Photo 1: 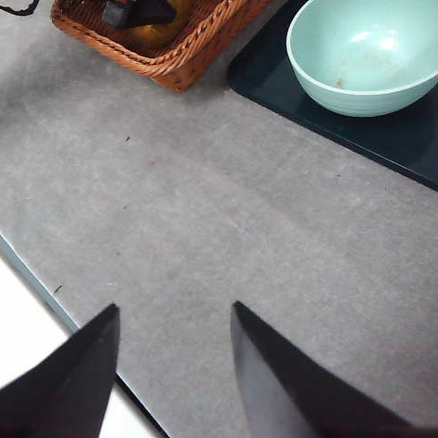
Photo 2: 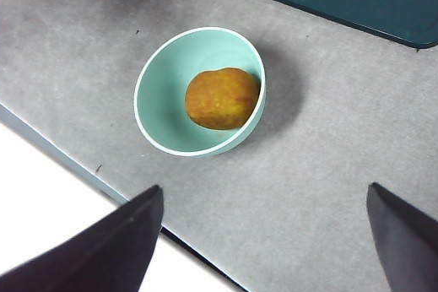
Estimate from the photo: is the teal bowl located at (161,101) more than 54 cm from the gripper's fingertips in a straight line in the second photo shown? No.
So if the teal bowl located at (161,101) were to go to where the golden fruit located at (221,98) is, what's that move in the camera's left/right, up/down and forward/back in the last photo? Right by 6.0 cm, up by 0.3 cm, back by 2.9 cm.
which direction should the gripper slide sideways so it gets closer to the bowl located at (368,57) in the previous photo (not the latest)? Right.
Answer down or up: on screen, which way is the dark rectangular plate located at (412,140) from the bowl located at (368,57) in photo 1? Down.
